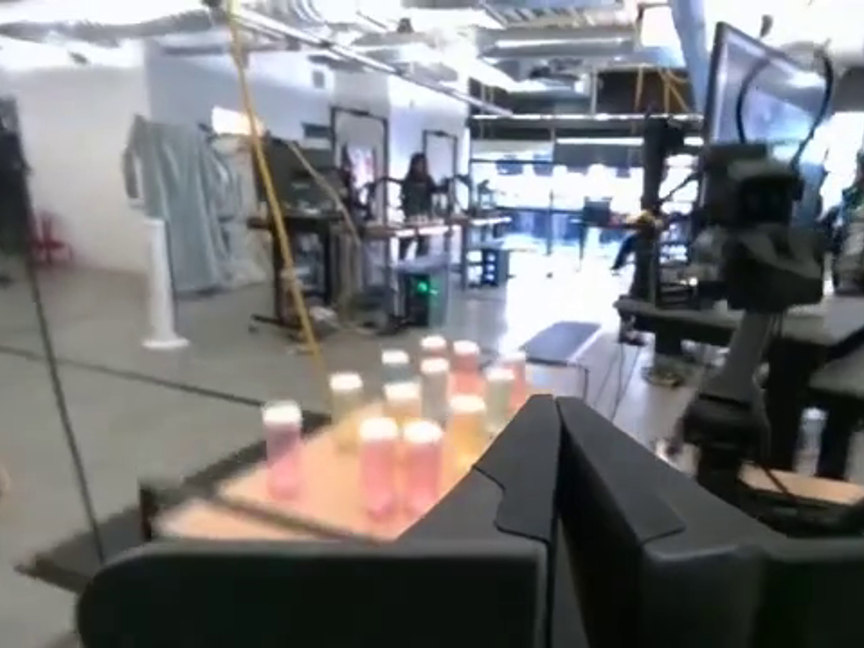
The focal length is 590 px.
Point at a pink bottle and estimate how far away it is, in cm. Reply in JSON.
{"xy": [283, 411], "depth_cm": 42.2}
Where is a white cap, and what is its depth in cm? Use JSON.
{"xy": [378, 429], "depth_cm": 40.4}
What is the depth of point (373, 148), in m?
5.442
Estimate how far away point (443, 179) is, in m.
5.542
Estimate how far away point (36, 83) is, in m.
5.390
